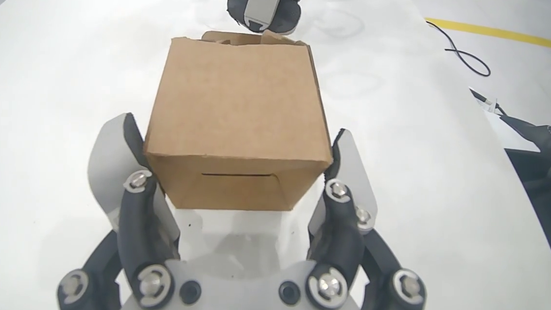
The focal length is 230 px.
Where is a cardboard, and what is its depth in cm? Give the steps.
Pixel: (239, 134)
Opposite edges: (150, 119), (325, 122)
Apparent size = √((325 - 150)² + (122 - 119)²) = 175 px
True size ≈ 7.5 cm
Distance from the camera = focal length × true size / apparent size = 230 × 7.5 / 175 = 9.9 cm
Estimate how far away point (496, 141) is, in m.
0.210
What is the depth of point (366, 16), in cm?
31.7
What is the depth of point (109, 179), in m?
0.089
